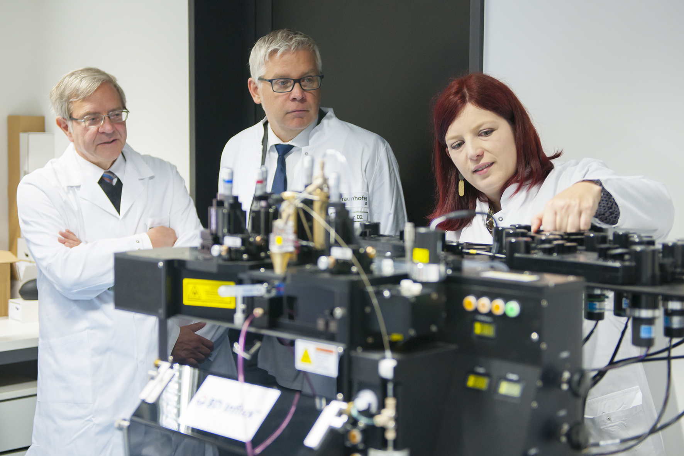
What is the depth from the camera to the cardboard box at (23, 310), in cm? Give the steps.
Edge pixels: (8, 310), (38, 310)
Real size parallel to the image plane ~ 14.1 cm
Size in pixels = 38 - 8 = 30 px
Focal length ~ 590 px
Distance = focal length * real size / size in pixels = 590 * 14.1 / 30 = 277.3 cm
